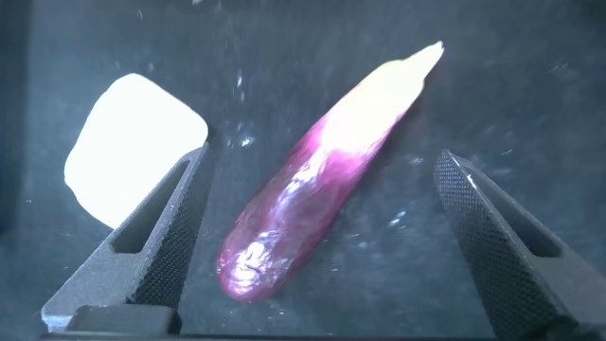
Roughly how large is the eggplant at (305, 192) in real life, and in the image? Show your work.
Real size ≈ 15.8 cm
Opposite edges: (228, 295), (409, 57)
Apparent size = √((409 - 228)² + (295 - 57)²) = 299 px
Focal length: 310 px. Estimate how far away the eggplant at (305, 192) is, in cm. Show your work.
Depth = focal length · real size / apparent size = 310 · 15.8 / 299 = 16.4 cm
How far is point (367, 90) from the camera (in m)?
0.15
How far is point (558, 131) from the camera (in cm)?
16.4
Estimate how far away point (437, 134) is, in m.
0.17
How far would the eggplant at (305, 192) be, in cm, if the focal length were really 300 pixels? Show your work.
Depth = focal length · real size / apparent size = 300 · 15.8 / 299 = 15.9 cm
